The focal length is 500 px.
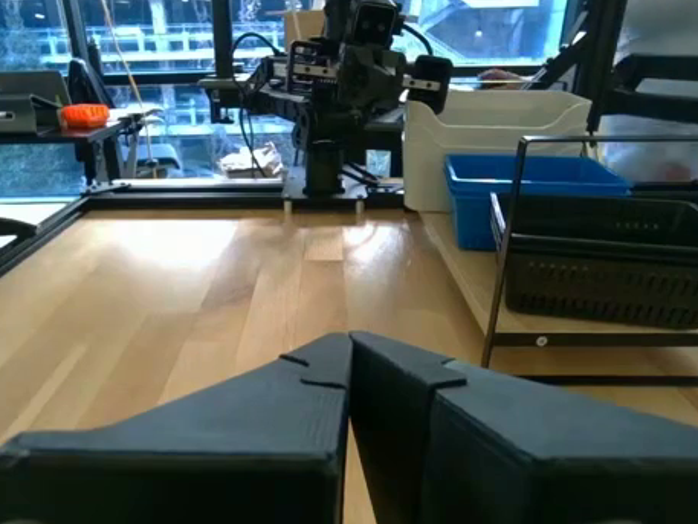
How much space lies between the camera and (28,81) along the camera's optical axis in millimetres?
2141

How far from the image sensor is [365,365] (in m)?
0.09

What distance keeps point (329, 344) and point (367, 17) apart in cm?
56.1

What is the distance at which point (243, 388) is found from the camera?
0.210 feet

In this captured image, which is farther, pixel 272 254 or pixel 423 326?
pixel 272 254

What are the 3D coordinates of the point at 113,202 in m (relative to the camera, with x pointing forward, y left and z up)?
(0.810, 0.401, 0.101)

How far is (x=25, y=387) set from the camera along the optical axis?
14.33 inches

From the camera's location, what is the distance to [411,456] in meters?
0.07

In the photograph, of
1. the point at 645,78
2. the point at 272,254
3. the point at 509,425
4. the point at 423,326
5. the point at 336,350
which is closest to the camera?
the point at 509,425

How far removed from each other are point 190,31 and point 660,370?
127.33 inches

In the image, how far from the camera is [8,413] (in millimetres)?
338

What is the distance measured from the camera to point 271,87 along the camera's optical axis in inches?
34.52

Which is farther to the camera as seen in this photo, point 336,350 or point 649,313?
point 649,313

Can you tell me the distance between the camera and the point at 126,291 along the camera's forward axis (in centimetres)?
52.7

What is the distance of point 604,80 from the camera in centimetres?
75.0

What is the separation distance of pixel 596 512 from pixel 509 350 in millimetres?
404

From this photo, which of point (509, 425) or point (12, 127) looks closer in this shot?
point (509, 425)

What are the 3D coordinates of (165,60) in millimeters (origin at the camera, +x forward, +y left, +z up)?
(3032, 1154, 1267)

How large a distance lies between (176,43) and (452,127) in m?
2.96

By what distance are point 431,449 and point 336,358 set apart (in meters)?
0.03

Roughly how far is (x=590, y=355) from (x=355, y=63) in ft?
1.26

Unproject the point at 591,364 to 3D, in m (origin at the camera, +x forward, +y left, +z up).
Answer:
(0.408, -0.192, -0.082)

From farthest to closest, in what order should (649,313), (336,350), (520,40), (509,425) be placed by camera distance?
(520,40)
(649,313)
(336,350)
(509,425)
